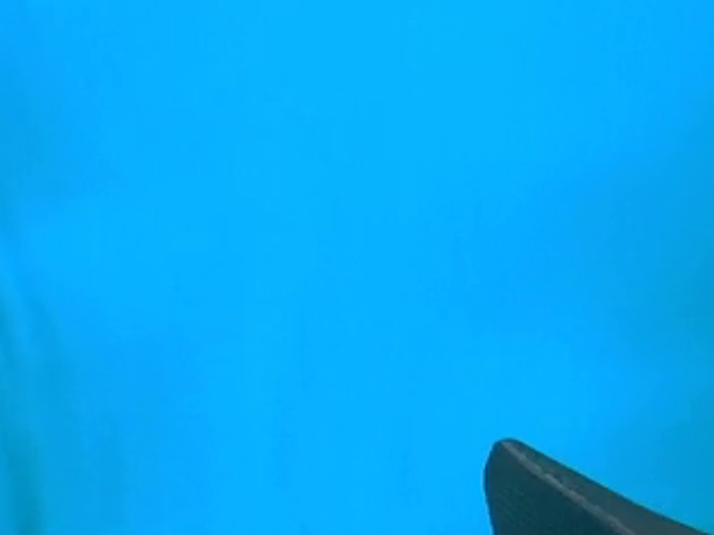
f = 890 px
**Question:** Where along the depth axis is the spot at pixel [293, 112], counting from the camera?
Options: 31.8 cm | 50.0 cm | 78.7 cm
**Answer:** 31.8 cm

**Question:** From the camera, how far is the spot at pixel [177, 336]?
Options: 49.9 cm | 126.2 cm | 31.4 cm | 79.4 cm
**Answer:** 31.4 cm

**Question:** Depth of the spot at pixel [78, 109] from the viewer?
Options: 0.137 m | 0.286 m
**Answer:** 0.286 m

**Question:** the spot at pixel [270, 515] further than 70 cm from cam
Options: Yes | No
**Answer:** No

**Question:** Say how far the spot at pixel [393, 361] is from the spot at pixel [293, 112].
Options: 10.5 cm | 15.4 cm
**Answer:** 10.5 cm

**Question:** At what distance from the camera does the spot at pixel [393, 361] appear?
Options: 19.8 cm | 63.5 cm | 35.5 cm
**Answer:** 35.5 cm

